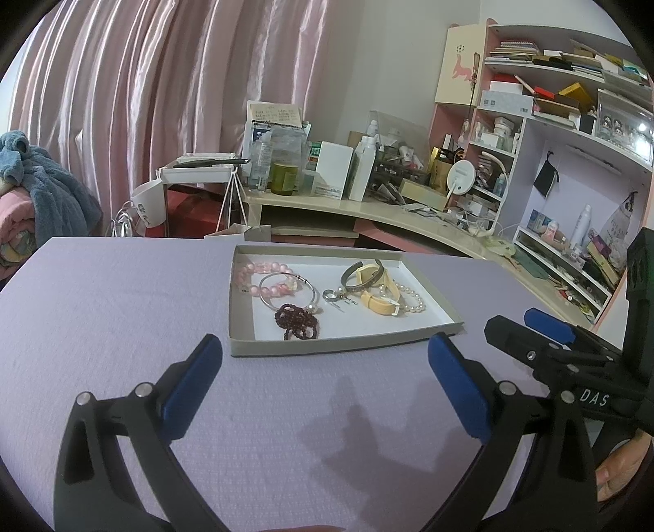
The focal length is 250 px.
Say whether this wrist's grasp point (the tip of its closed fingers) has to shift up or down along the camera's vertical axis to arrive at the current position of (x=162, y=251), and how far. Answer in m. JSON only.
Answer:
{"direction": "up", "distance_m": 0.063}

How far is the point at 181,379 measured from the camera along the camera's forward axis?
64 millimetres

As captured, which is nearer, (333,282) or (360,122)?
(333,282)

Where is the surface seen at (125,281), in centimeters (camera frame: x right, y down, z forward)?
(-28.3, 1.9, 27.0)

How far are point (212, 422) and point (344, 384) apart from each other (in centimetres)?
12.9

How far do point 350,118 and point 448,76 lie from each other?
0.630 meters

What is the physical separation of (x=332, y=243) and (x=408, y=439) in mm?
723

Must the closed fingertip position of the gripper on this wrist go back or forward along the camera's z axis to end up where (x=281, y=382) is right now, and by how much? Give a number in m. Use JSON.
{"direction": "forward", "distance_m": 0.084}

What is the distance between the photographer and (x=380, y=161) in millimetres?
1022

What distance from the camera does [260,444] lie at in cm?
15.8

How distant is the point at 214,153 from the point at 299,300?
2.613ft

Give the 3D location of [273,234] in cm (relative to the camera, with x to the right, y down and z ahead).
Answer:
(-16.3, -10.4, 76.4)

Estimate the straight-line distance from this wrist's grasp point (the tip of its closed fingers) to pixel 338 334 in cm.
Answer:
15.9

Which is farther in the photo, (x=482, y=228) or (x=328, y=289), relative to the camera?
(x=482, y=228)

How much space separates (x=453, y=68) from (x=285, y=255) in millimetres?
1343

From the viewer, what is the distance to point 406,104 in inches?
40.63

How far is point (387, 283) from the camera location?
0.363 meters

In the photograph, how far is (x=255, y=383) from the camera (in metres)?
0.207

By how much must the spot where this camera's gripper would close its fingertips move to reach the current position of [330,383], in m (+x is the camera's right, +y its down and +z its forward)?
(0.004, 0.076, 0.094)

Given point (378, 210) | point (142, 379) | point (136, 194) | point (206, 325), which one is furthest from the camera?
point (378, 210)

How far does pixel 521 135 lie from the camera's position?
668 millimetres

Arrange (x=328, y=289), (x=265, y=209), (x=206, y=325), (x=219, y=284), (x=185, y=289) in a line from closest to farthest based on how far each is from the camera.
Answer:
(x=206, y=325) < (x=185, y=289) < (x=219, y=284) < (x=328, y=289) < (x=265, y=209)

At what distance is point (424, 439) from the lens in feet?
0.591

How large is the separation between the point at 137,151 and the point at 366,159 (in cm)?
88.7

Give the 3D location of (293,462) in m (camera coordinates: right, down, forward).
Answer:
(-0.025, 0.149, 0.150)

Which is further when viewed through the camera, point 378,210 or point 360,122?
point 360,122

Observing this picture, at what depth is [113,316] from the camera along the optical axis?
216mm
